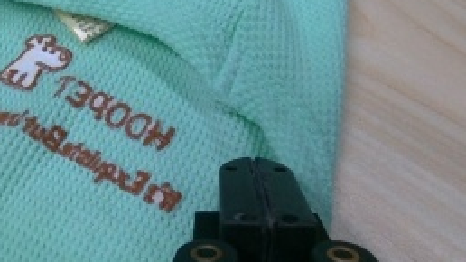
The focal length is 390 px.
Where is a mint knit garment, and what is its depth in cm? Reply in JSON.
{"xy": [33, 145], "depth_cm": 10.6}
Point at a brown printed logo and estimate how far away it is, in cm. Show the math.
Pixel: (46, 56)
Edges: (13, 85), (55, 43)
Size in the image = √((55 − 13)² + (85 − 43)²) = 59 px
Real size ≈ 1.9 cm
Depth = focal length × real size ÷ size in the image = 390 × 1.9 ÷ 59 = 12.6 cm
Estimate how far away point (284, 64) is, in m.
0.113
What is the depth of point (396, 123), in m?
0.123
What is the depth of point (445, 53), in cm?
13.1
